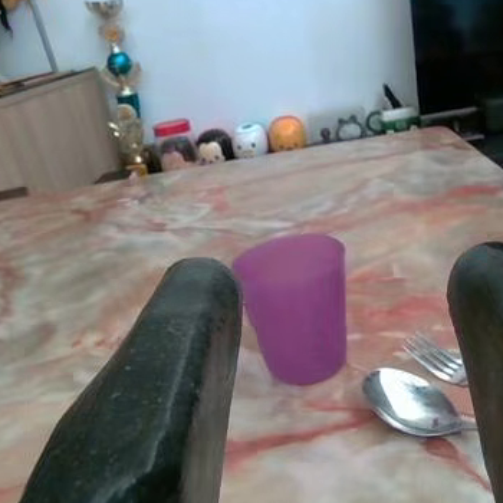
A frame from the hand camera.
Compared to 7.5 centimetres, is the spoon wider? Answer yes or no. no
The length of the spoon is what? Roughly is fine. 6 centimetres
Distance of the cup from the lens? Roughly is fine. 35 centimetres
